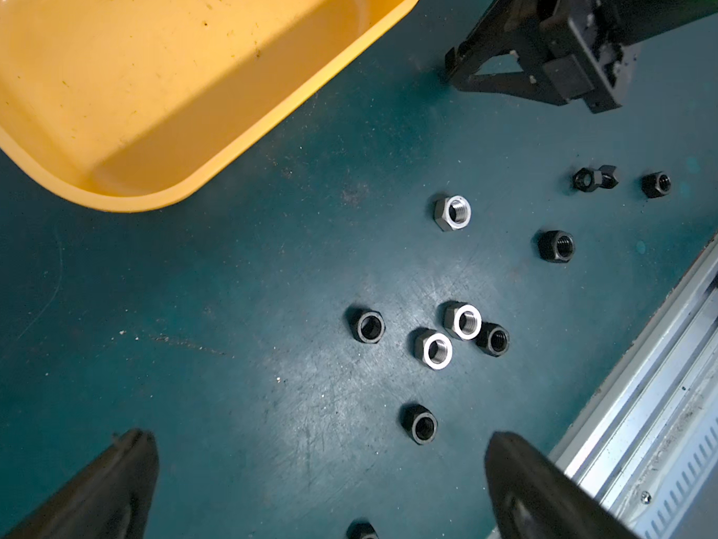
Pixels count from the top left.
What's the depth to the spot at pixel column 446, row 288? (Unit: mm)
279 millimetres
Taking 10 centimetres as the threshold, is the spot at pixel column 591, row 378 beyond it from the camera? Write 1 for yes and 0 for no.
1
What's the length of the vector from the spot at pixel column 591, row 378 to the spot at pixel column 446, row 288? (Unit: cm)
16 centimetres
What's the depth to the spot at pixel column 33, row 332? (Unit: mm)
177 millimetres
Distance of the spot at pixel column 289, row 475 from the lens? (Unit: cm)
23 centimetres
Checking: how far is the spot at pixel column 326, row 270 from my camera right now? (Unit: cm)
24 centimetres
